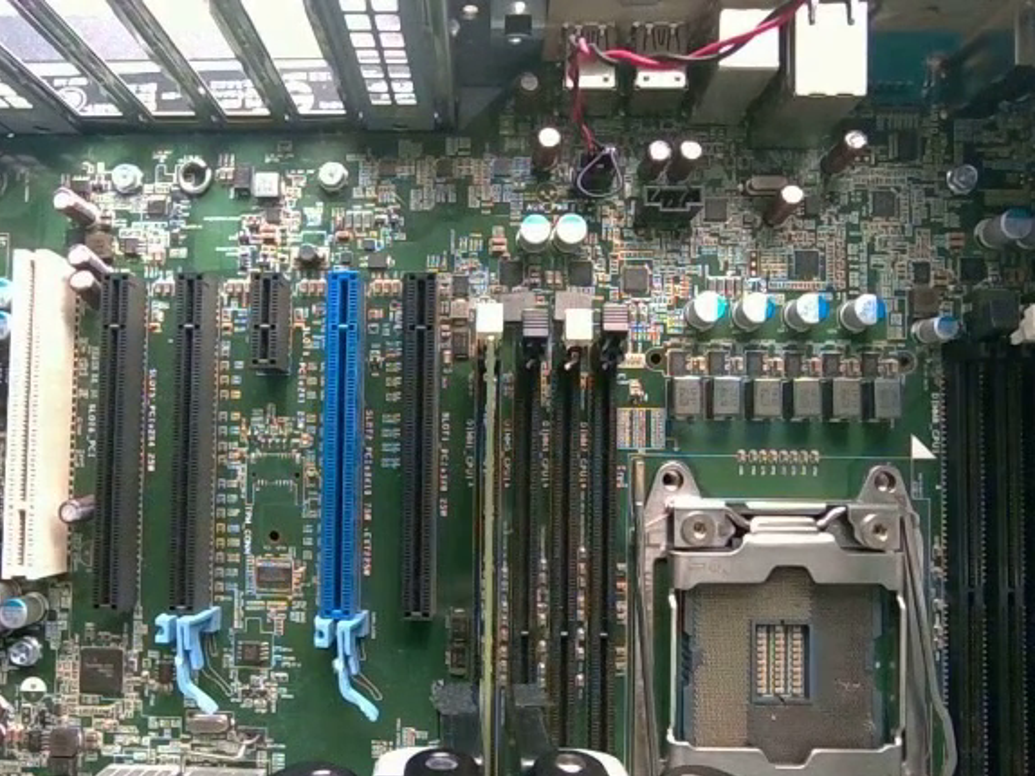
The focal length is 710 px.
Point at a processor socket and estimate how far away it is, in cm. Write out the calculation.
Pixel: (774, 659)
Edge pixels: (632, 649), (928, 654)
Apparent size = √((928 − 632)² + (654 − 649)²) = 296 px
True size ≈ 7.9 cm
Depth = focal length × true size / apparent size = 710 × 7.9 / 296 = 18.9 cm
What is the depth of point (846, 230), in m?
0.20
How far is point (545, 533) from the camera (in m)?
0.19
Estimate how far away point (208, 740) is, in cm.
19.5
